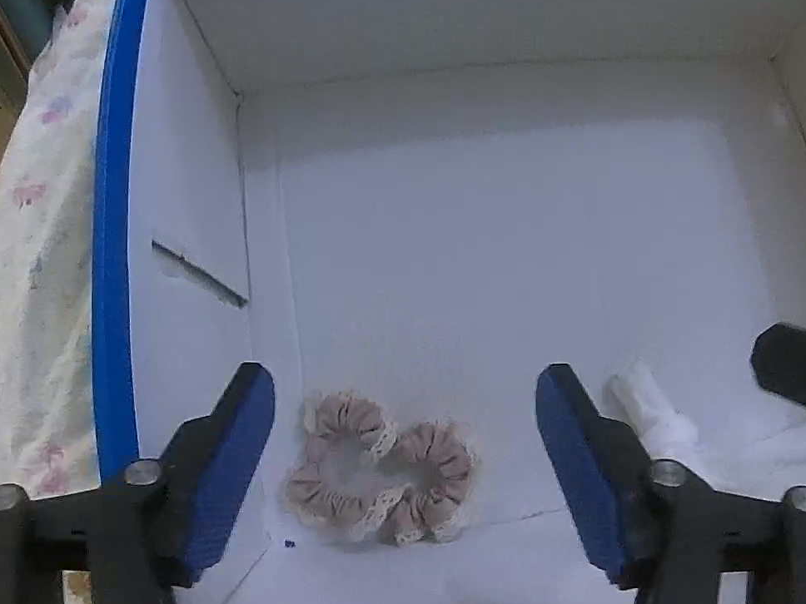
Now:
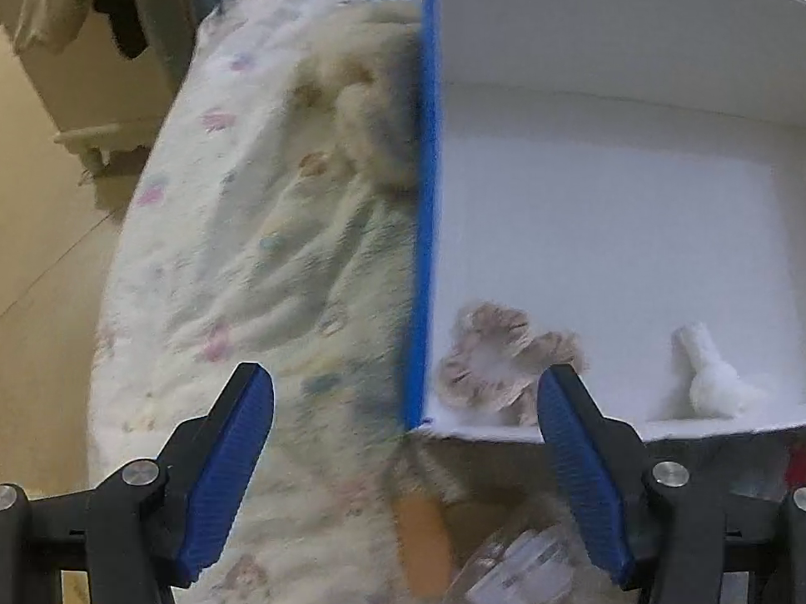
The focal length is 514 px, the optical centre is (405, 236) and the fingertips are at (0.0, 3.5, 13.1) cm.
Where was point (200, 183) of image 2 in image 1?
[13, 276]
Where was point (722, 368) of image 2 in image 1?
[676, 425]
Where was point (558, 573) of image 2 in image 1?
out of view
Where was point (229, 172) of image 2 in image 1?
[36, 259]
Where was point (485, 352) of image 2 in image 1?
[337, 460]
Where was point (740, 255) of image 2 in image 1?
[689, 253]
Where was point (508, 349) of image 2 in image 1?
[364, 457]
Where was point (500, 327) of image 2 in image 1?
[348, 430]
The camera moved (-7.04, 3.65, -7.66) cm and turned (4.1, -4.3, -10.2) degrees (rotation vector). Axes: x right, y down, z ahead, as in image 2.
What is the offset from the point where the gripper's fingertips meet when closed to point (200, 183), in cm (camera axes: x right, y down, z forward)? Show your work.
Match in image 1: (13, 276)
Lens distortion: too large to triangulate
Depth by eye ≈ 32.2 cm
Right of the camera ≈ -13.7 cm
Down from the camera ≈ -3.5 cm
From the fingertips = (right, down, depth) - fingertips = (-13.7, -3.5, 32.2) - (0.0, 3.5, 13.1) = (-13.7, -7.0, 19.1) cm
Is that point where the fingertips would close? no
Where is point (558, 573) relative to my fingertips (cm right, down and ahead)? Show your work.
Match in image 1: out of view, so can't triangulate
Depth by eye ≈ 18.5 cm
Right of the camera ≈ 6.8 cm
Down from the camera ≈ 15.0 cm
From the fingertips = (right, down, depth) - fingertips = (6.8, 15.0, 18.5) - (0.0, 3.5, 13.1) = (6.8, 11.5, 5.4) cm
Is that point where the fingertips would close? no
